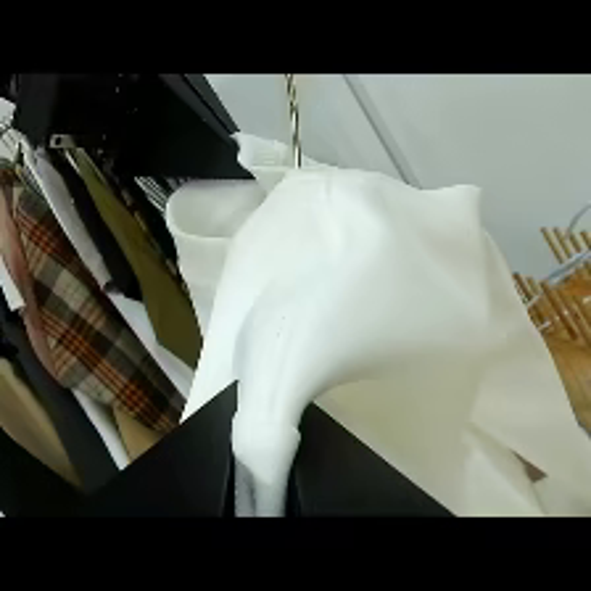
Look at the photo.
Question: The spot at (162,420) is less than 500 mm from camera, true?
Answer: No

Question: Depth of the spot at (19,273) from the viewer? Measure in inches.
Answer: Roughly 44.9 in

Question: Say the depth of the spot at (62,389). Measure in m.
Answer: Roughly 1.171 m

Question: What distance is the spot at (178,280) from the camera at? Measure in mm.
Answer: Roughly 1121 mm

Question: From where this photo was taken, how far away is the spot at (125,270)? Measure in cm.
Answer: Roughly 107.8 cm

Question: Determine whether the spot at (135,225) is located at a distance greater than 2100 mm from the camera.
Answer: No

